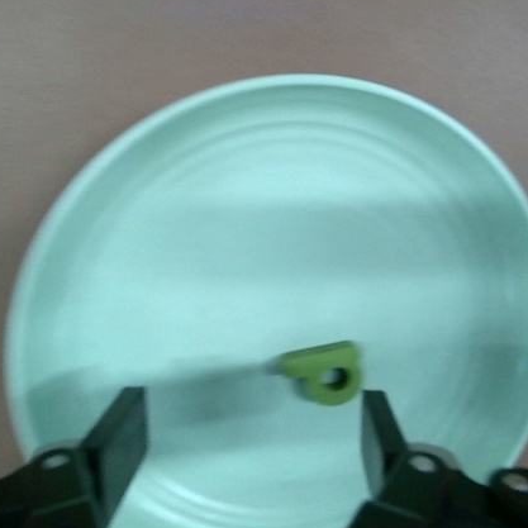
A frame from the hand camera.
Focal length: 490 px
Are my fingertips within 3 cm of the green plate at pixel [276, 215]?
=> no
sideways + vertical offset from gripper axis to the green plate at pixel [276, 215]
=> right 0.6 cm; up 6.4 cm
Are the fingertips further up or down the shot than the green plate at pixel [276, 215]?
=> down
